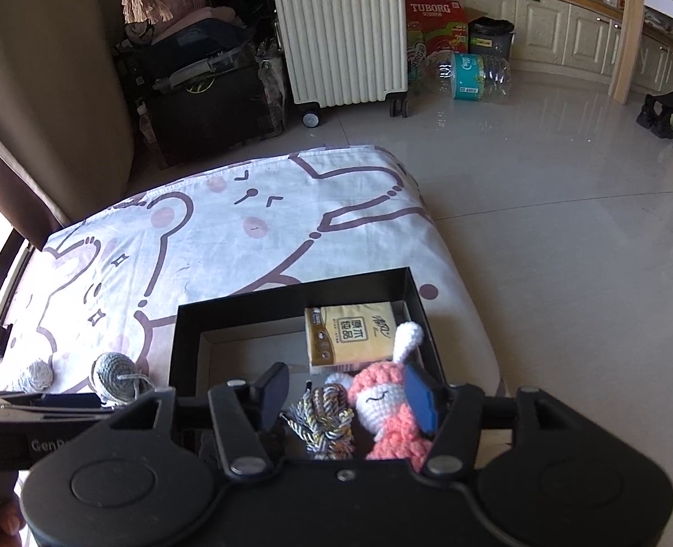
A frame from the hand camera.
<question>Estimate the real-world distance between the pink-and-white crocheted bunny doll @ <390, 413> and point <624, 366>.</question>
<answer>Approximately 485 millimeters.</answer>
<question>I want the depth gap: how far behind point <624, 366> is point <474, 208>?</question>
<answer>Around 259 millimeters, I think.</answer>
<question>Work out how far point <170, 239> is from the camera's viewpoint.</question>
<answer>Looks like 432 millimeters.</answer>
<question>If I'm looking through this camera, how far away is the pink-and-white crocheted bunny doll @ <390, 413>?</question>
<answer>The camera is 206 millimeters from the pink-and-white crocheted bunny doll @ <390, 413>.</answer>
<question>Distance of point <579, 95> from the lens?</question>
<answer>1091 millimeters, roughly.</answer>
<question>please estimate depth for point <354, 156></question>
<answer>About 490 millimeters.</answer>
